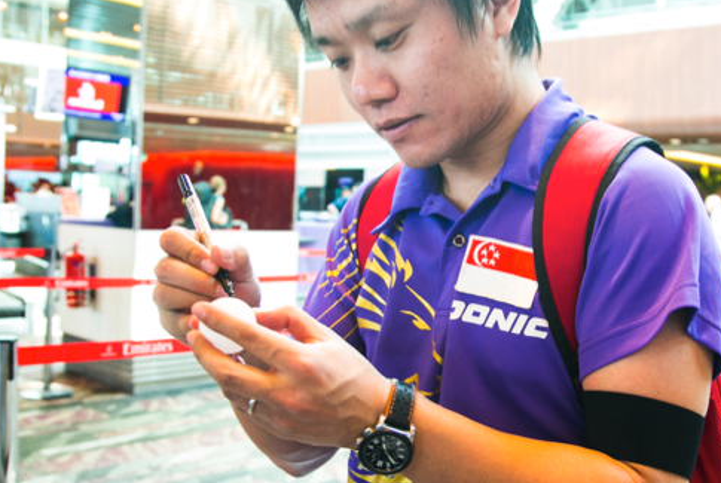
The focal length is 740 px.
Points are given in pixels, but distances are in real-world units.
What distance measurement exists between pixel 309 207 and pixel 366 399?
22113 mm

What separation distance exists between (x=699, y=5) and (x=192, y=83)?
34.5 ft

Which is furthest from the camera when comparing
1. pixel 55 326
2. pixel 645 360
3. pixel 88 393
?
pixel 55 326

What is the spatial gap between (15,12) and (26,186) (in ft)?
15.1

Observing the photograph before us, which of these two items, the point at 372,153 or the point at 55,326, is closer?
the point at 55,326

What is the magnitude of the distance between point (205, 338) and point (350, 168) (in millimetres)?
20005

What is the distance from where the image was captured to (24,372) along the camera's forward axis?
625cm

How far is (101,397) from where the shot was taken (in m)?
5.50

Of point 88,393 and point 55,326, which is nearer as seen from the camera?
point 88,393

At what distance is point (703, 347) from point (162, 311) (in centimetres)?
65

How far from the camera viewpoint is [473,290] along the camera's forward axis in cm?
74

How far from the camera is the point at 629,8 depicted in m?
13.7

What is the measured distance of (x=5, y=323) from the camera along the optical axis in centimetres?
867

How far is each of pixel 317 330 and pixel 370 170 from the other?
19.5m

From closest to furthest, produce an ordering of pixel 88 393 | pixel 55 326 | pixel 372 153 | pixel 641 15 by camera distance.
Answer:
1. pixel 88 393
2. pixel 55 326
3. pixel 641 15
4. pixel 372 153

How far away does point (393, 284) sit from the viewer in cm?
86

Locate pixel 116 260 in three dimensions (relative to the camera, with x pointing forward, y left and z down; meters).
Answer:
(5.90, 1.86, 0.15)

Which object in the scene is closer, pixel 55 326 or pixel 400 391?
pixel 400 391

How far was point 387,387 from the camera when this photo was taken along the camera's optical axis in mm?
630

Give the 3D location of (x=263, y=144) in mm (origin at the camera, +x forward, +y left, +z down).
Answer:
(6447, 813, -829)

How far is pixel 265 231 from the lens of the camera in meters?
6.45

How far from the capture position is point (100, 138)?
23.8ft

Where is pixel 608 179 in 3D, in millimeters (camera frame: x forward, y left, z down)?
(694, -242, -61)
